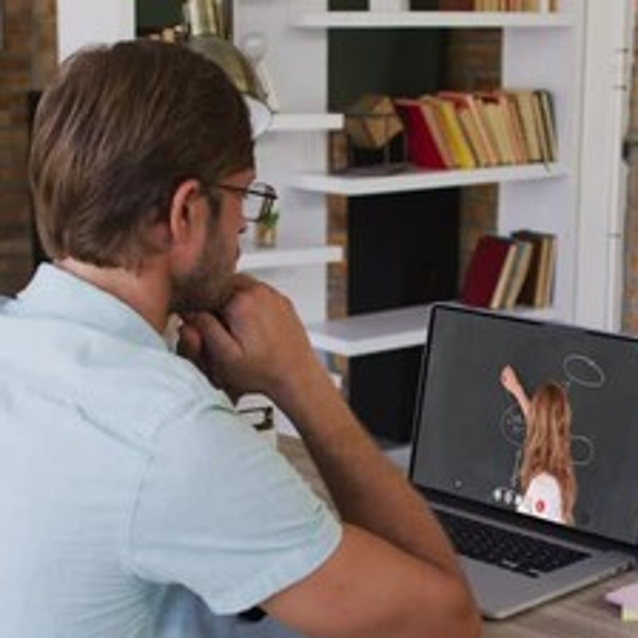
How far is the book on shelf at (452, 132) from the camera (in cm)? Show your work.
Opposite edges: (434, 95), (467, 168)
Physical size ≈ 21.8 cm
Size in pixels = √((467 − 434)² + (168 − 95)²) = 80 px
Focal length ≈ 1590 px
Distance from the camera = focal length × physical size / size in pixels = 1590 × 21.8 / 80 = 433.3 cm
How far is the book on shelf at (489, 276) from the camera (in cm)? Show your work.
Opposite edges: (496, 235), (477, 307)
Physical size ≈ 20.9 cm
Size in pixels = √((496 − 477)² + (307 − 235)²) = 74 px
Distance from the camera = focal length × physical size / size in pixels = 1590 × 20.9 / 74 = 449.1 cm
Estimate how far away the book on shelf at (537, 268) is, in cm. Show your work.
Opposite edges: (533, 230), (533, 307)
Physical size ≈ 21.8 cm
Size in pixels = 307 − 230 = 77 px
Distance from the camera = focal length × physical size / size in pixels = 1590 × 21.8 / 77 = 450.2 cm
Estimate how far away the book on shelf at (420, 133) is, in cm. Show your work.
Opposite edges: (409, 98), (433, 169)
Physical size ≈ 20.4 cm
Size in pixels = √((433 − 409)² + (169 − 98)²) = 75 px
Distance from the camera = focal length × physical size / size in pixels = 1590 × 20.4 / 75 = 432.5 cm
